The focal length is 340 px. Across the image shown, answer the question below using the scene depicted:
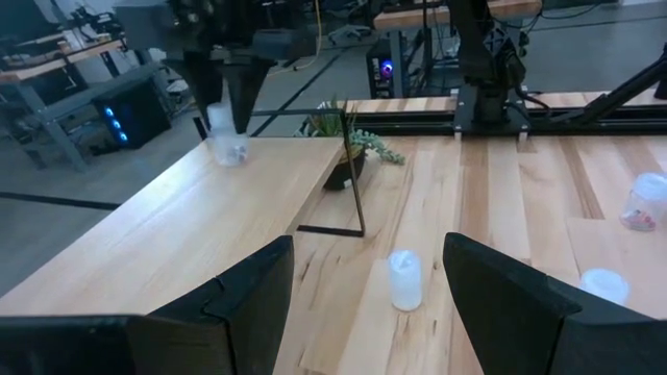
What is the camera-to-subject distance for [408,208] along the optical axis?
1.625ft

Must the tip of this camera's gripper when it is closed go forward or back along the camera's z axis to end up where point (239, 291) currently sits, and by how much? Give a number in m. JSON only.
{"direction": "back", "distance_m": 0.042}

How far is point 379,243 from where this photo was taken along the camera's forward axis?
1.473 feet

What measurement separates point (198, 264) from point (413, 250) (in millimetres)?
267

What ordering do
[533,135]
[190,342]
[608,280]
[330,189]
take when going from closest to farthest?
[190,342]
[608,280]
[330,189]
[533,135]

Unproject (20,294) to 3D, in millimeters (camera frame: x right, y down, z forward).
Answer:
(-244, 79, 258)

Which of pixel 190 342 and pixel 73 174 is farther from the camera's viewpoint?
pixel 73 174

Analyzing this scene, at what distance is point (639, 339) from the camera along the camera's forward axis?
4.4 cm

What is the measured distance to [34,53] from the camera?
303.1 centimetres

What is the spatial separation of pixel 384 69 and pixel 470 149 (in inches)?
94.82

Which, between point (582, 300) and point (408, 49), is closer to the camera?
point (582, 300)

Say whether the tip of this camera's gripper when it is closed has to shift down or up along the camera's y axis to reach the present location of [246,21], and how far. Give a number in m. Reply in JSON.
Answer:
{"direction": "up", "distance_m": 0.169}

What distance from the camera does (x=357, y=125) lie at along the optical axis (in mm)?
718

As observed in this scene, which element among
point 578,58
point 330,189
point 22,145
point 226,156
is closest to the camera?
point 226,156

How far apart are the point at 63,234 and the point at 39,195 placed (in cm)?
89.0

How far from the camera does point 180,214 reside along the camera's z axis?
1.026 ft

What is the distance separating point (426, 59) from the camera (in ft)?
9.37

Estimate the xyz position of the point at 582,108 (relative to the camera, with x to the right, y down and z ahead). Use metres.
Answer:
(0.422, -0.142, 0.574)

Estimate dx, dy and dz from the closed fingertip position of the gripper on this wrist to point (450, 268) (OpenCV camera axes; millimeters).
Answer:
(24, 4, -9)

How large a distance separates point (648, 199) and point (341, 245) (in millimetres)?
358

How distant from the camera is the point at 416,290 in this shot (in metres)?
0.34

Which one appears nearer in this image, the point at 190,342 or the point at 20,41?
the point at 190,342

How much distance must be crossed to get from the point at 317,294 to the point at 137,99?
3536 mm

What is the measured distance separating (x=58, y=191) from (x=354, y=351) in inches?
131.65

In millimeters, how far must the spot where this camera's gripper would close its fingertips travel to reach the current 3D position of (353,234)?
363

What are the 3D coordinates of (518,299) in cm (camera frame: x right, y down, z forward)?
(3.7, 2.2, 6.8)

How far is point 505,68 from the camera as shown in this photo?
0.54 metres
